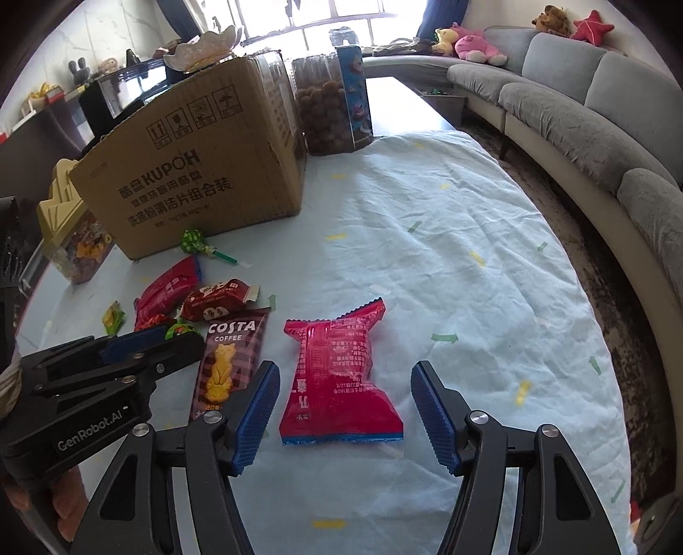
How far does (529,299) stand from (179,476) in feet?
0.81

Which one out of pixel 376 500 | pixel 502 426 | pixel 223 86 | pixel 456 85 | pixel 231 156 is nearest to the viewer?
pixel 502 426

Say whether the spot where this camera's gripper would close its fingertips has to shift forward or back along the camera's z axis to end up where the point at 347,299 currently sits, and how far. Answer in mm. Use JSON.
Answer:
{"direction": "forward", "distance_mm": 35}

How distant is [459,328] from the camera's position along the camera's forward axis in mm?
138

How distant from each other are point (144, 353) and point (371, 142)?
1.076ft

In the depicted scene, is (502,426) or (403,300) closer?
(502,426)

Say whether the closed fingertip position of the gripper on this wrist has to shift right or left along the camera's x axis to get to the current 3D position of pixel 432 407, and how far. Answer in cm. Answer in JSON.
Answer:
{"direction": "right", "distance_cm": 3.2}

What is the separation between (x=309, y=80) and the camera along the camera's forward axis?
0.737ft

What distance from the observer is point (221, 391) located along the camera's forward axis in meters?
0.13

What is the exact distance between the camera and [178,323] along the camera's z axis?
149 mm

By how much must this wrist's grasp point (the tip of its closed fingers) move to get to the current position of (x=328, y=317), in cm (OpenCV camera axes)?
(-1.2, -2.2, 2.9)

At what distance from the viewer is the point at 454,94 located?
1180 mm

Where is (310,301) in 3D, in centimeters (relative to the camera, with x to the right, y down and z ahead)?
(-2.2, 0.5, 16.9)

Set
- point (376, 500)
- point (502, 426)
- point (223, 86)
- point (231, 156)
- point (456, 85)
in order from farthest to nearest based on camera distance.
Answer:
point (456, 85) > point (231, 156) > point (223, 86) > point (376, 500) > point (502, 426)

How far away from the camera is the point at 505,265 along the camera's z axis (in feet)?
0.52

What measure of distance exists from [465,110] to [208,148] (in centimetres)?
166.6

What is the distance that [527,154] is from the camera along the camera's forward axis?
757 millimetres

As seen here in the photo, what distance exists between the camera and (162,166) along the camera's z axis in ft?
0.53

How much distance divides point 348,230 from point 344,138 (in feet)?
0.52

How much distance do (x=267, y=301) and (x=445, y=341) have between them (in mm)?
117

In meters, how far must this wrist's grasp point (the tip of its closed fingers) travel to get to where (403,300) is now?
0.05

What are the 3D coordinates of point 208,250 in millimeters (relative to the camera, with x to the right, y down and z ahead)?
(-122, -38, 209)

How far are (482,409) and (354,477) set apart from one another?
7.1 cm

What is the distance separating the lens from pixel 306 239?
205mm

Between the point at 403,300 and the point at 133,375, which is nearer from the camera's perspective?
the point at 133,375

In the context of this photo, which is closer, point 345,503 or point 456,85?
point 345,503

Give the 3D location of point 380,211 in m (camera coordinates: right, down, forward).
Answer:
(0.030, -0.070, 0.212)
